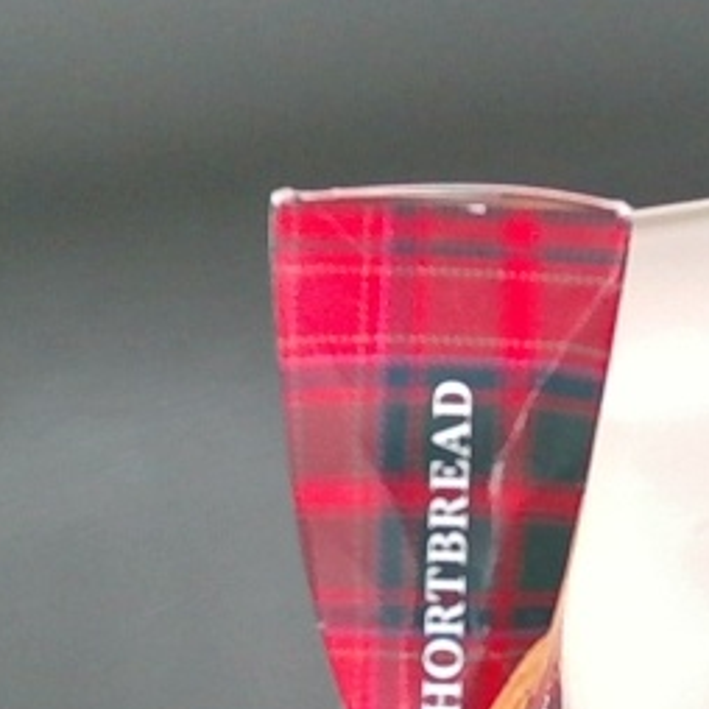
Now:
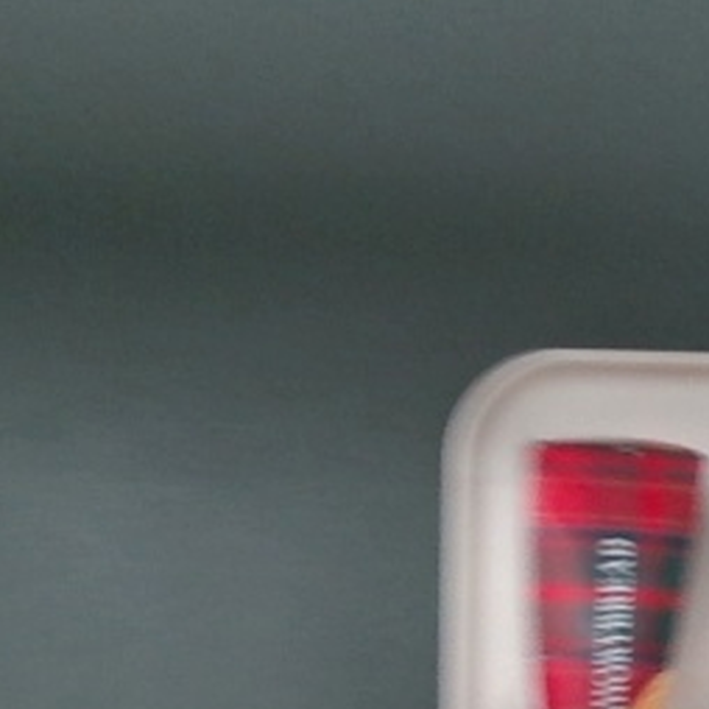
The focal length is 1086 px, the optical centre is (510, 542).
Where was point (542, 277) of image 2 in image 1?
[561, 162]
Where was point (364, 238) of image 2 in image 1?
[418, 155]
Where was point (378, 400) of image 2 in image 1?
hidden
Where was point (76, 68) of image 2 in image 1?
[167, 57]
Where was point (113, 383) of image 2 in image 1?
[248, 304]
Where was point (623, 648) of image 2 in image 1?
moved
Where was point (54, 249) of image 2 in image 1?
[181, 207]
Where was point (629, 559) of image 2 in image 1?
moved
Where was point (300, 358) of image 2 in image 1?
hidden
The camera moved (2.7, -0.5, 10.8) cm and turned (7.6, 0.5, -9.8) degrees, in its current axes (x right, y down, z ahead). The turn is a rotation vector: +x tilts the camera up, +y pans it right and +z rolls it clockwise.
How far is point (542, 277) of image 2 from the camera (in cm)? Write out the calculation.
In image 1: (561, 162)
Lens distortion: small
Without the rotation = (561, 162) rotated by (-7.6, -0.5, 9.8) degrees = (600, 330)
Disparity in x = 600 − 542 = 58 px
Pixels from centre = 600 − 510 = 90 px
Depth = (focal length × move right − pixels from centre × move ahead) / disparity = (1086 × 2.7 − 90 × 10.8) / 58 = (2932.2 − 972) / 58 = 1960.2 / 58 = 33.8 cm
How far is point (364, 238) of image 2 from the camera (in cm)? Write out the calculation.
In image 1: (418, 155)
Lens distortion: small
Without the rotation = (418, 155) rotated by (-7.6, -0.5, 9.8) degrees = (465, 300)
Disparity in x = 465 − 364 = 101 px
Pixels from centre = 465 − 510 = -45 px
Depth = (focal length × move right − pixels from centre × move ahead) / disparity = (1086 × 2.7 − (-45) × 10.8) / 101 = (2932.2 − (-486)) / 101 = 3418.2 / 101 = 33.8 cm
